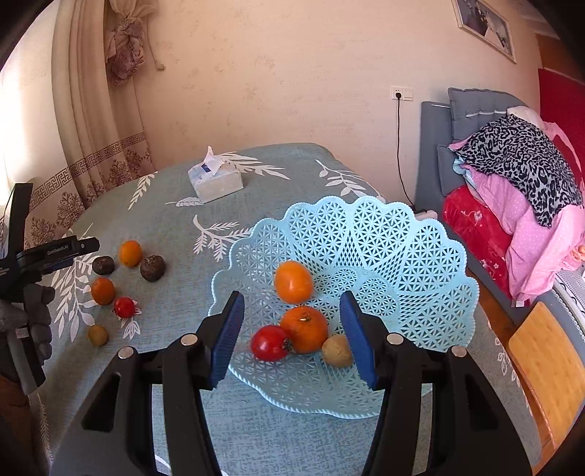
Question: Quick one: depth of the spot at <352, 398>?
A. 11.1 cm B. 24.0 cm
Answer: A

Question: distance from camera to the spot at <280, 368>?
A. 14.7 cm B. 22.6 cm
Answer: A

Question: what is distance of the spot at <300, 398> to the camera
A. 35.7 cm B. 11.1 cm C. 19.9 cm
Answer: B

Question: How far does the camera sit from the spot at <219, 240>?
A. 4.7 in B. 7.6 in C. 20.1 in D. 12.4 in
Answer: D

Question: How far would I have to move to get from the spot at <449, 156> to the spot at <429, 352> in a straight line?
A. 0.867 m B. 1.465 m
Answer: B

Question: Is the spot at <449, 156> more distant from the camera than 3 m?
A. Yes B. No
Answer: B

